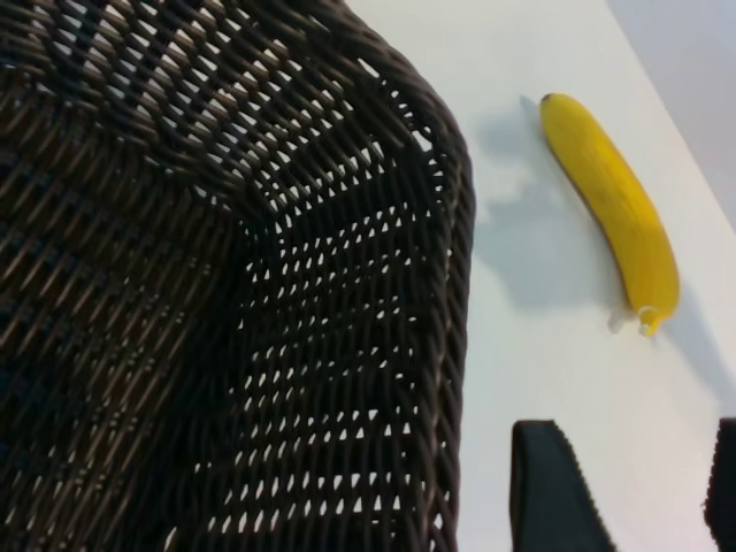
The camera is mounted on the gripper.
The overall length of the whole banana works out to 18 cm.
Along the camera's viewing axis, the whole banana is 43 cm out.
